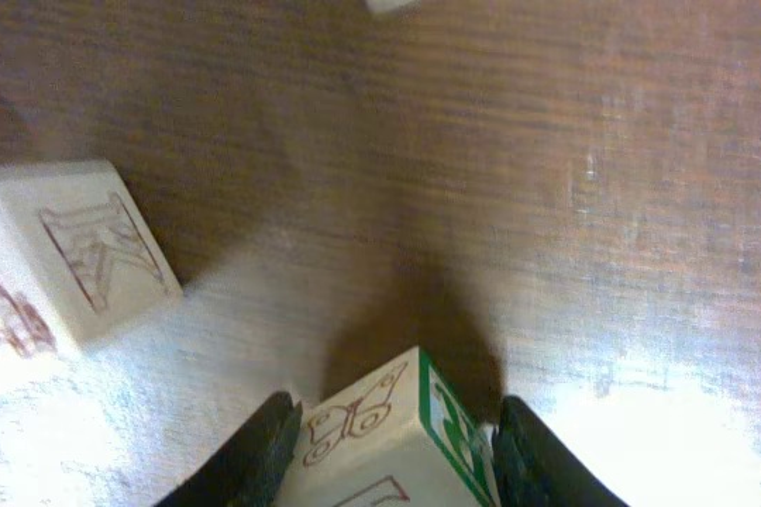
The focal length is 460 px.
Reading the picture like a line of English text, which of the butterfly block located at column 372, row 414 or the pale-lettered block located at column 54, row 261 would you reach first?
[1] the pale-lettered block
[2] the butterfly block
[1] the pale-lettered block
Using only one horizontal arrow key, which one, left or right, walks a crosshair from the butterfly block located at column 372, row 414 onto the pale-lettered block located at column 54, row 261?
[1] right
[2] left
[2] left
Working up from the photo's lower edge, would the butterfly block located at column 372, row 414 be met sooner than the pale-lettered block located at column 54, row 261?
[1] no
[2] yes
[2] yes
